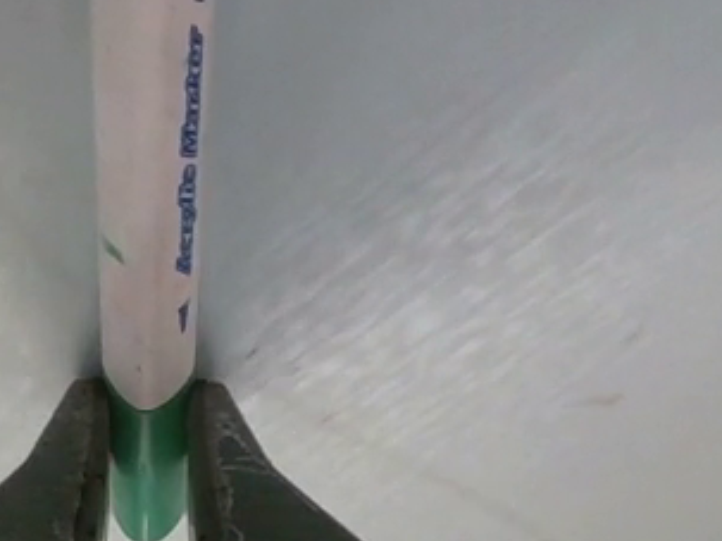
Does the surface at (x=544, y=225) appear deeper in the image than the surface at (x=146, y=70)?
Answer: Yes.
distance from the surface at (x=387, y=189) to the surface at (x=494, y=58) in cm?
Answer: 2 cm.
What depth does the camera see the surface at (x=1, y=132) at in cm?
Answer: 12 cm.
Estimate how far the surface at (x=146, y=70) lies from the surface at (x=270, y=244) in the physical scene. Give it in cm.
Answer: 4 cm.
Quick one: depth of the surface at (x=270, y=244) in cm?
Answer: 14 cm.
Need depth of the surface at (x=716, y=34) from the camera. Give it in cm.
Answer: 13 cm.
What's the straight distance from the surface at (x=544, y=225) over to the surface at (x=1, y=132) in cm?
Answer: 7 cm.
